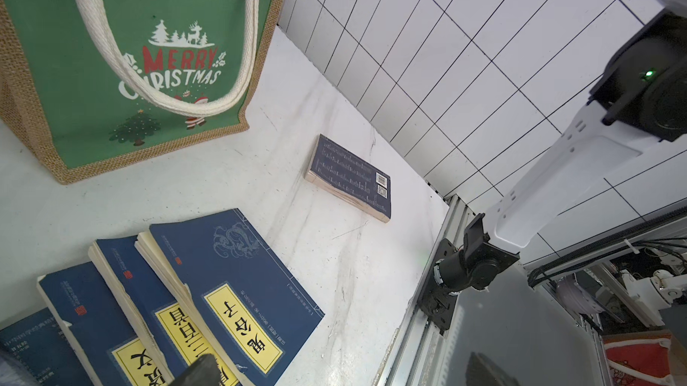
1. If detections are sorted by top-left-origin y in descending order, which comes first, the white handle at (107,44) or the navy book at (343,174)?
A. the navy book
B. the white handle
A
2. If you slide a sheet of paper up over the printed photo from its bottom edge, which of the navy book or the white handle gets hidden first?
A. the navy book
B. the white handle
A
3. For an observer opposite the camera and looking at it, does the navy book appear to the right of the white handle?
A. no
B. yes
A
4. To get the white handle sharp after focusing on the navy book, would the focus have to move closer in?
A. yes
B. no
A
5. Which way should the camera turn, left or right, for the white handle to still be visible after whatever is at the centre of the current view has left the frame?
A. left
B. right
A
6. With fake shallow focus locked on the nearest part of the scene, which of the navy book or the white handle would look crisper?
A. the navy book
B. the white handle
B
